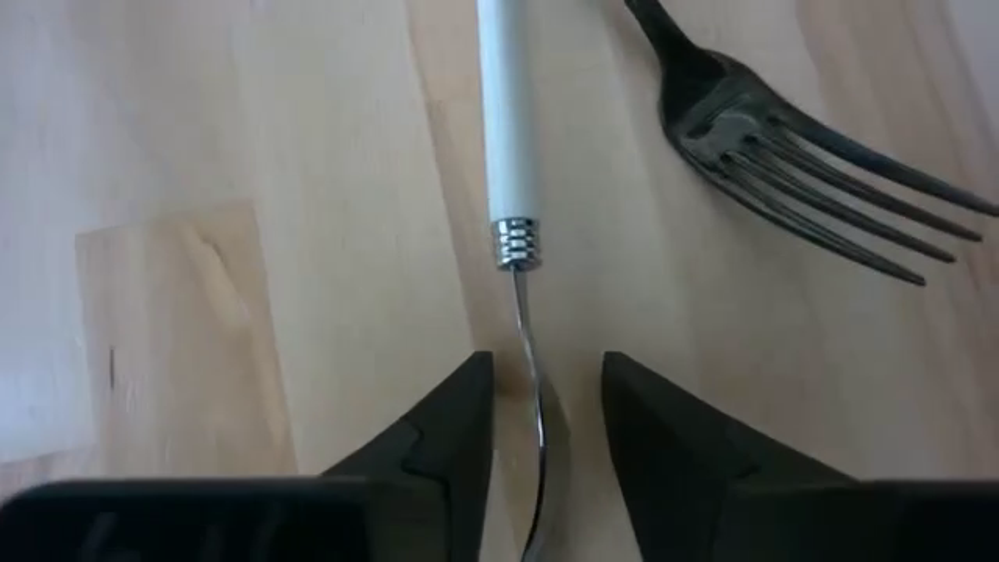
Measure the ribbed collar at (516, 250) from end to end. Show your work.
Real size ≈ 1.1 cm
Edges: (514, 217), (518, 270)
Apparent size = √((518 - 514)² + (270 - 217)²) = 53 px
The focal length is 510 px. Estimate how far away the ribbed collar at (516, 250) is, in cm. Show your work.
Distance from the camera = focal length · real size / apparent size = 510 · 1.1 / 53 = 10.6 cm
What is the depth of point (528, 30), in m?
0.117
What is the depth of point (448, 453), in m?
0.063
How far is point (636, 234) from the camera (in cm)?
11.2
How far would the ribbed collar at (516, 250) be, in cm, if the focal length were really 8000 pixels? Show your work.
Distance from the camera = focal length · real size / apparent size = 8000 · 1.1 / 53 = 166.0 cm
